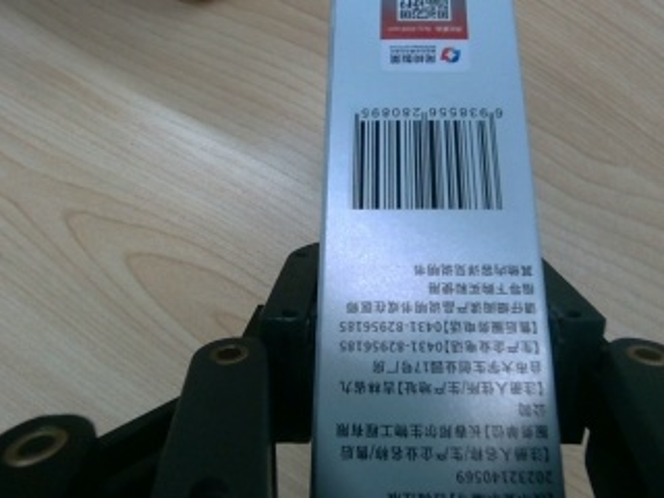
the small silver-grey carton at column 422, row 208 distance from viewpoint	7.6 centimetres
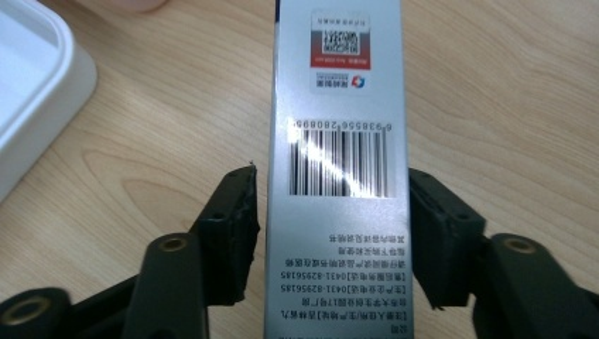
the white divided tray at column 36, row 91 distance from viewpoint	14.1 centimetres
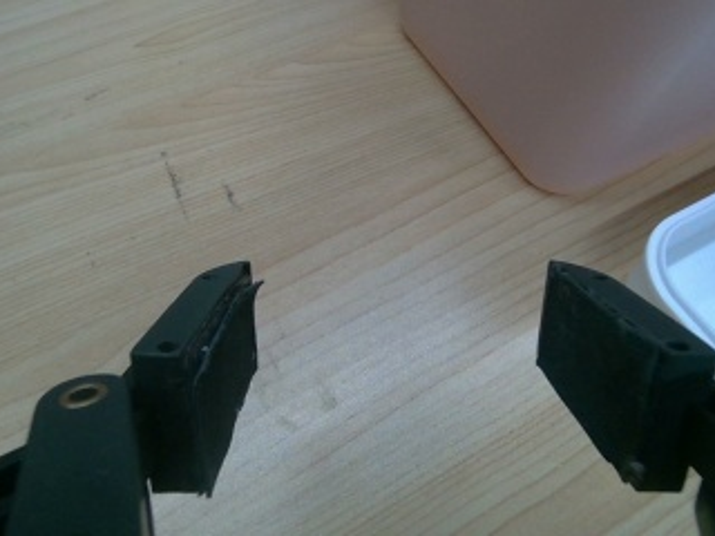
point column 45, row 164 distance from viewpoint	22.2 centimetres
